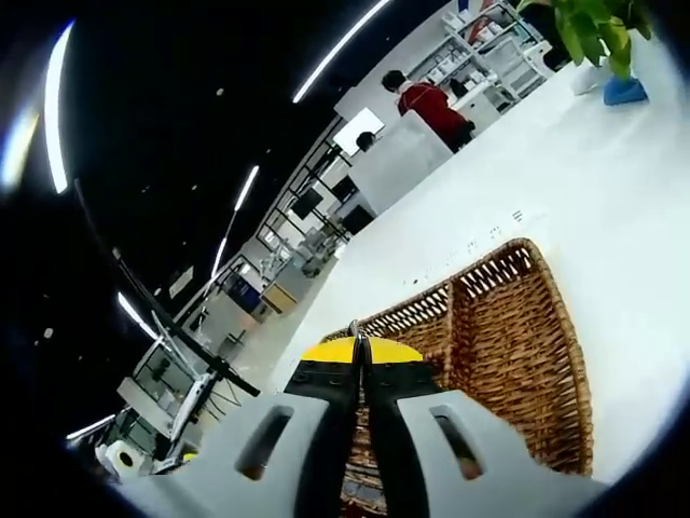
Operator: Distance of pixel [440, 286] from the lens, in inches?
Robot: It's roughly 9.3 in from the lens.
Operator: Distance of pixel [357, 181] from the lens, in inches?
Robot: It's roughly 41.7 in from the lens.
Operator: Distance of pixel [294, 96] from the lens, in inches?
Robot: It's roughly 121.5 in from the lens.
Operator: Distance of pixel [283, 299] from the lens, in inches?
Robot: It's roughly 175.2 in from the lens.
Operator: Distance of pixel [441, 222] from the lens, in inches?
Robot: It's roughly 19.1 in from the lens.
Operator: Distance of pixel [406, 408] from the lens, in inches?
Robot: It's roughly 2.2 in from the lens.
